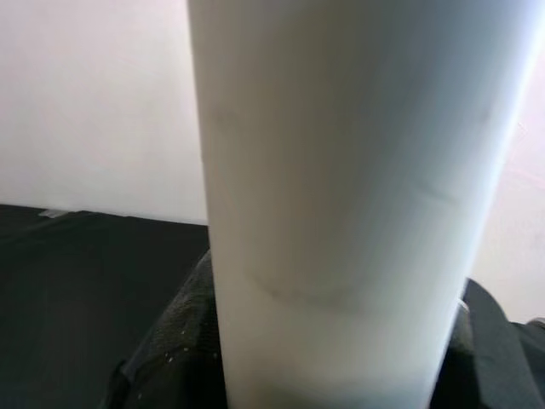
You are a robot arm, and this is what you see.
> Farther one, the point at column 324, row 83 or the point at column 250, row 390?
The point at column 250, row 390.
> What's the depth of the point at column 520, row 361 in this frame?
~61 millimetres.
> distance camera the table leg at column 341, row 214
~49 millimetres.
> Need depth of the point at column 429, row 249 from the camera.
~53 millimetres.
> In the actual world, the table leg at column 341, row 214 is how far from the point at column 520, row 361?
~44 millimetres.
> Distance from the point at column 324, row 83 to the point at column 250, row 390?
~54 millimetres.
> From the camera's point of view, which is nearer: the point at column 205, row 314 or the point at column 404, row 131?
The point at column 404, row 131.
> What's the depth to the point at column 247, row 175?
~51 millimetres.
